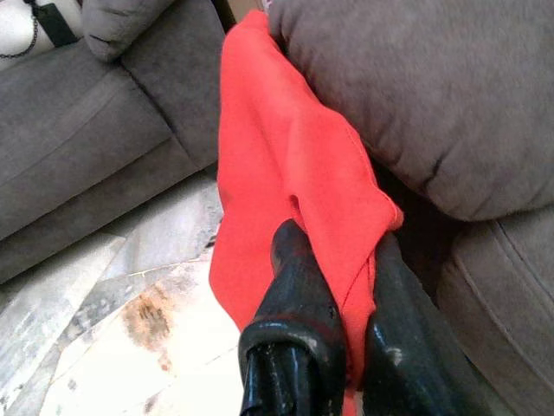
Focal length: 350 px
**Question:** whether the point at (407, 81) is farther from the viewer than the point at (313, 278)
**Answer:** Yes.

**Question:** Range to the point at (176, 217)?
**Answer:** Close to 40.1 inches.

**Question:** Guess how far the point at (480, 152) is from the lens.
**Answer:** I'd estimate 7.9 inches.

**Question:** Depth reading at the point at (157, 81)?
**Answer:** I'd say 30.8 inches.

**Question:** what is distance of the point at (142, 277) to the camera
**Answer:** Approximately 36.4 inches.

